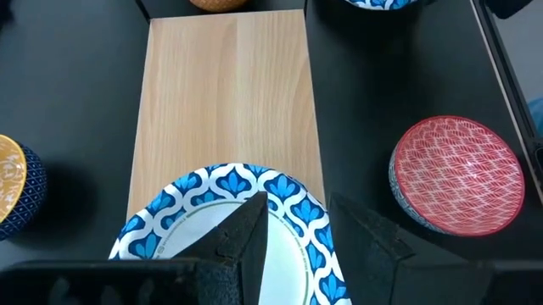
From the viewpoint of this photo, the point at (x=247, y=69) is three hundred seventeen millimetres away.
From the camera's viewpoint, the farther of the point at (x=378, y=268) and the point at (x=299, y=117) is the point at (x=299, y=117).
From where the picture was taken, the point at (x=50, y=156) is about three hundred thirty-two millimetres away.
